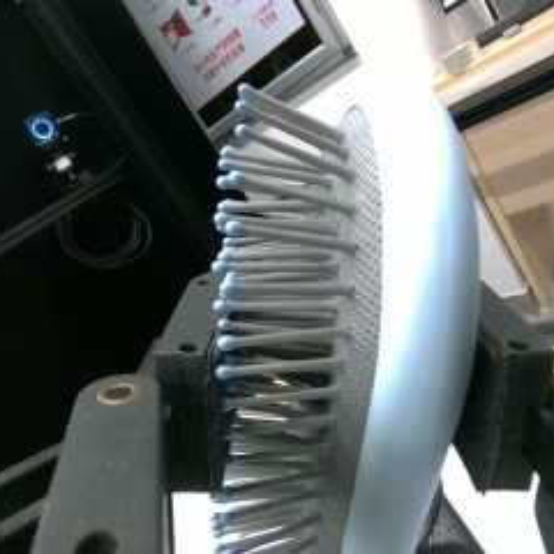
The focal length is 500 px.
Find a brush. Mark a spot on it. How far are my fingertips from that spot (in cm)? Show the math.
Where the fingertips would meet: at (329, 305), depth: about 11.2 cm
Brush: at (347, 261), depth: about 8.2 cm
Forward = object depth - fingertip depth = 8.2 - 11.2 = -3.0 cm
Right of the fingertips: about 0.1 cm
Down from the fingertips: about -0.9 cm
Total distance = sqrt(forward^2 + right^2 + down^2) = sqrt((-3.0)^2 + 0.1^2 + (-0.9)^2) = 3.1 cm
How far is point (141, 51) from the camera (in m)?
1.45
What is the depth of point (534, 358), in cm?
7.6
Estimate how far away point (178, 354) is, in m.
0.08
